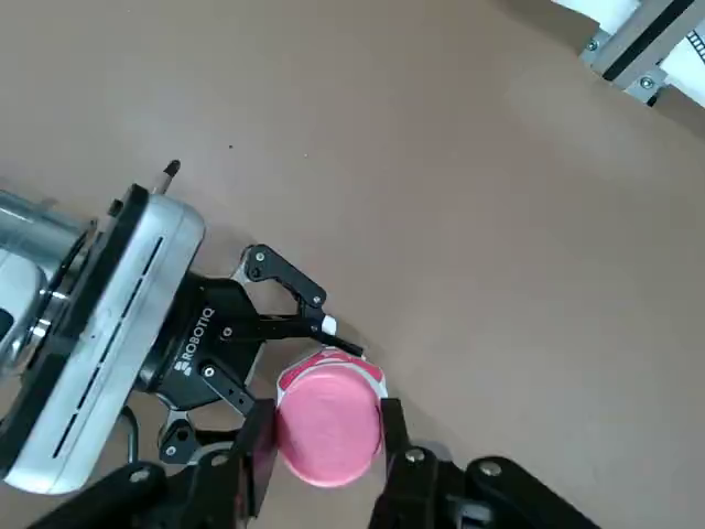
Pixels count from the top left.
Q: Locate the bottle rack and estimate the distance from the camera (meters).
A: Not in view
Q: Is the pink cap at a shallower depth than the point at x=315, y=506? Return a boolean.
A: True
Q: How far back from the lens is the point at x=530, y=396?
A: 0.344 m
